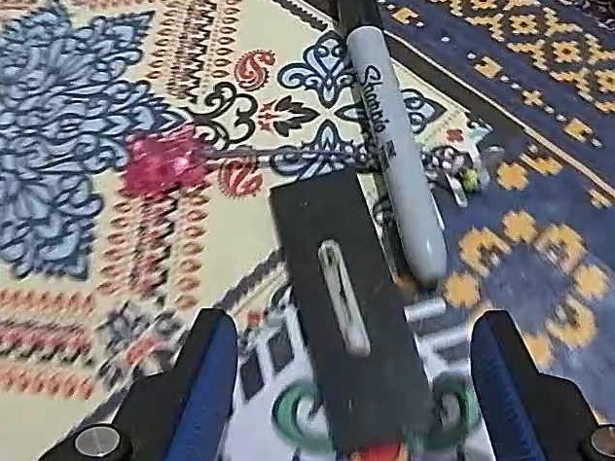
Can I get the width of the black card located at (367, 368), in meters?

Around 0.026 m, I'd say.

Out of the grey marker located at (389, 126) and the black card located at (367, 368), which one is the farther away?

It would be the grey marker.

